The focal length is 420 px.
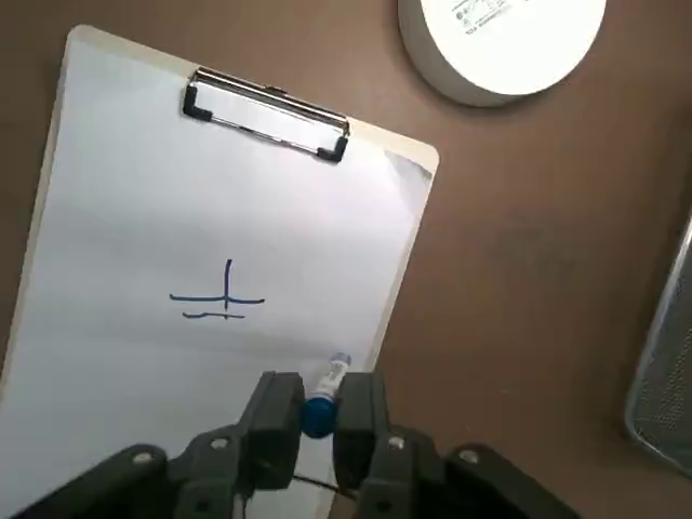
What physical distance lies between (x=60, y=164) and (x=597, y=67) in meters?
0.346

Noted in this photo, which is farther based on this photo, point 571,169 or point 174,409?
point 571,169

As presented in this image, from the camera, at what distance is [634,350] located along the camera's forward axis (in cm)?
33.8

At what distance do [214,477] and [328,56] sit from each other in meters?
0.236

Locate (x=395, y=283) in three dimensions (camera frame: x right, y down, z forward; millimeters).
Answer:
(31, 13, 284)

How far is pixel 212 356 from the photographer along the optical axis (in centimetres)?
26.8

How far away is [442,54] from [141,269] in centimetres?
21.4

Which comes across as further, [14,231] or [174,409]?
[174,409]

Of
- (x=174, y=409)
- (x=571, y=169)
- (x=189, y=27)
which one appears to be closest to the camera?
(x=189, y=27)

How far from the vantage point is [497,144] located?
282mm

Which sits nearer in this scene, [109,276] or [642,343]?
[109,276]

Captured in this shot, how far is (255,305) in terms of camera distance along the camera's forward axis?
0.267 metres

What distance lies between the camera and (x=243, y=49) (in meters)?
0.241

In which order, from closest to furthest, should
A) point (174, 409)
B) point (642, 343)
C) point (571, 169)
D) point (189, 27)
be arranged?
point (189, 27)
point (174, 409)
point (571, 169)
point (642, 343)

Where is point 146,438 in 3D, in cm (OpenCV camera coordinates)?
(-13.2, 11.4, 27.0)

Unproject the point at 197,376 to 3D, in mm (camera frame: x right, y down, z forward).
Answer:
(-98, 73, 269)

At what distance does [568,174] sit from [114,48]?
0.978ft

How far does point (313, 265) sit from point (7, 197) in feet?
0.575

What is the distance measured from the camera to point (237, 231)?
0.839 ft

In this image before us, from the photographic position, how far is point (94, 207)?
238 mm

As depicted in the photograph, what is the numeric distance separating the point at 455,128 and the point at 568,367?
0.677ft

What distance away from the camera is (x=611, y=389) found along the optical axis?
1.119 feet

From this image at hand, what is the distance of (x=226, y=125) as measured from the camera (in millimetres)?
243
